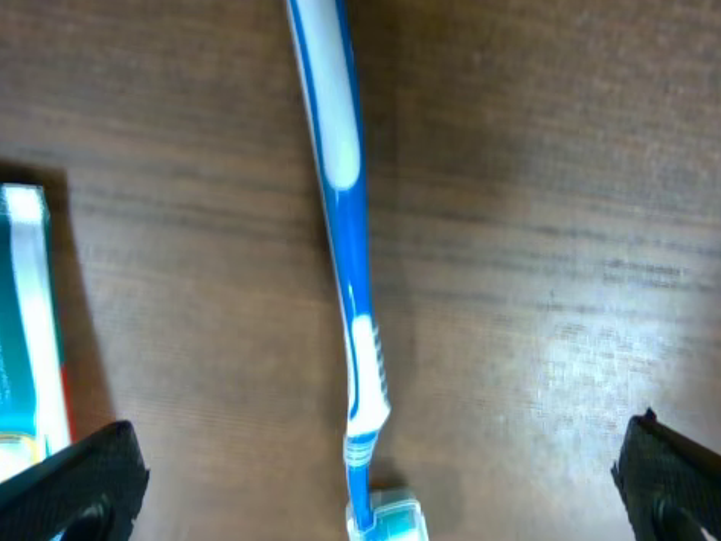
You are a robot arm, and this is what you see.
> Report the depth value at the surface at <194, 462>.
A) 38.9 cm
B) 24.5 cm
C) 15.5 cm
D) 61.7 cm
C
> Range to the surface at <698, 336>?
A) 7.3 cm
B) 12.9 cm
B
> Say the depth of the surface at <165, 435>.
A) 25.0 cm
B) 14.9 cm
B
